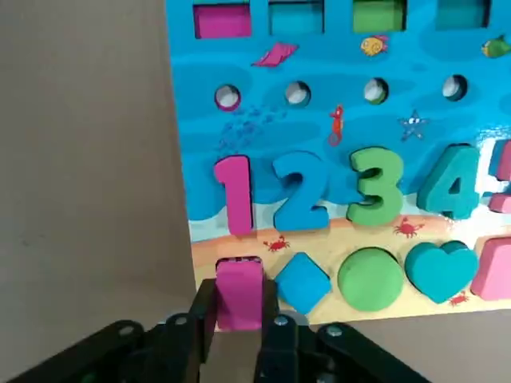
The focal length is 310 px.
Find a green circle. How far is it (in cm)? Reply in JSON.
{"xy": [369, 278], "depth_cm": 16.6}
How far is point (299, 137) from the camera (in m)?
0.15
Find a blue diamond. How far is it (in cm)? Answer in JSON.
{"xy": [303, 281], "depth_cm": 16.5}
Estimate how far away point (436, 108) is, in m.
0.15
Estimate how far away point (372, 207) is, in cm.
15.7
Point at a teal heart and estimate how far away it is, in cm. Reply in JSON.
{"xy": [439, 270], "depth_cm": 16.6}
